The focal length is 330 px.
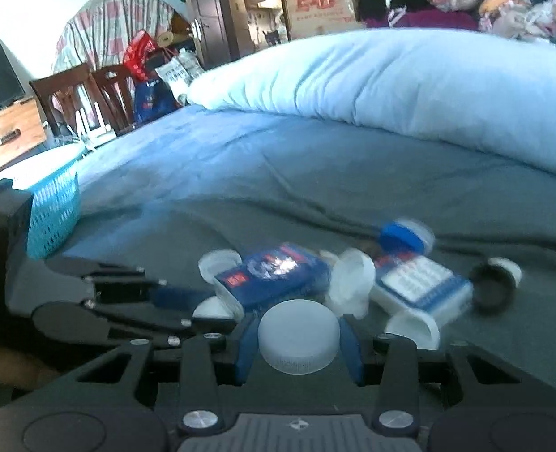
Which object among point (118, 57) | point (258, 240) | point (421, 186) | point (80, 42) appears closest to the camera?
point (258, 240)

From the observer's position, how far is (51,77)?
1.514 m

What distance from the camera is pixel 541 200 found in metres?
0.309

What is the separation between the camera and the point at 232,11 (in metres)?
2.603

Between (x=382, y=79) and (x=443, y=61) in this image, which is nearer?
(x=443, y=61)

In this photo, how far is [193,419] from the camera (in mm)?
56

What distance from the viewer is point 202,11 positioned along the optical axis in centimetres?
217.5

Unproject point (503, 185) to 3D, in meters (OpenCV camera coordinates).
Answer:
(0.284, -0.055, 0.355)

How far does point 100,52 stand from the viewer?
1.810m

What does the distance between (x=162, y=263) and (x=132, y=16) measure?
2484 millimetres

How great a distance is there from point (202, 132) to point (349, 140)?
1.344 feet

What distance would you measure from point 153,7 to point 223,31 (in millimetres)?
629

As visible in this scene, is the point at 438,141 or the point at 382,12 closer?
the point at 438,141

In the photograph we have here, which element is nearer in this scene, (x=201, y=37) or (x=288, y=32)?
(x=288, y=32)

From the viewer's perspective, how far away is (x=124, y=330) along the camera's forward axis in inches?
6.37

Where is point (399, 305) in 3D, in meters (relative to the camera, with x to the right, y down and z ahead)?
(0.077, 0.050, 0.199)

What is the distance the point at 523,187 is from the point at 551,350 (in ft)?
0.875

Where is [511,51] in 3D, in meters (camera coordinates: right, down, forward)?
(0.378, -0.297, 0.397)

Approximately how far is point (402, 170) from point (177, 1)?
2833mm

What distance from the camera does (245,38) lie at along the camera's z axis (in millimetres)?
2779

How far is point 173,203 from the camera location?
448 millimetres

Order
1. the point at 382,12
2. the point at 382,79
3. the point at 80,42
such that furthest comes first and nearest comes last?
1. the point at 80,42
2. the point at 382,12
3. the point at 382,79

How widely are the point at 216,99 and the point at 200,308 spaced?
89.3 centimetres
